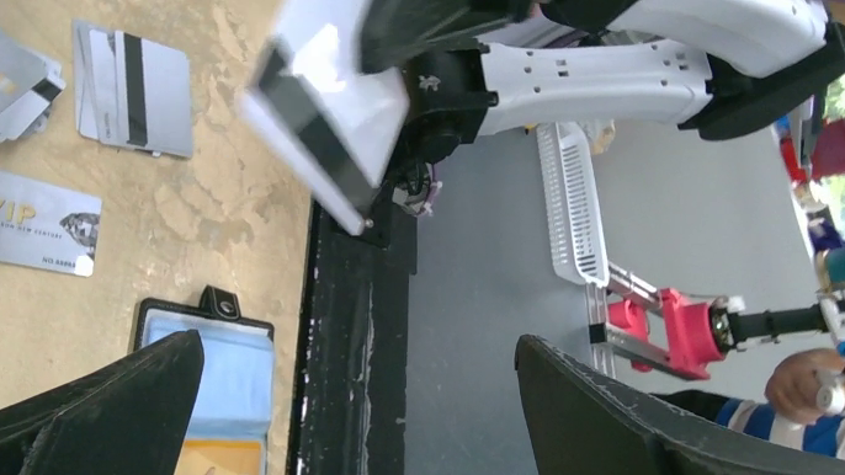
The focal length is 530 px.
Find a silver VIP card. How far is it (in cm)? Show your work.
Position in the image: (1, 217)
Edges: (4, 261), (19, 176)
Size in the image = √((19 − 4)² + (261 − 176)²) = 86 px
Physical size ≈ 5.2 cm
Depth = focal length × physical size / size in the image = 530 × 5.2 / 86 = 32.0 cm
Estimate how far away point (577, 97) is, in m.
0.431
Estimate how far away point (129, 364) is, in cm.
11.0
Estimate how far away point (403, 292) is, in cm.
52.4
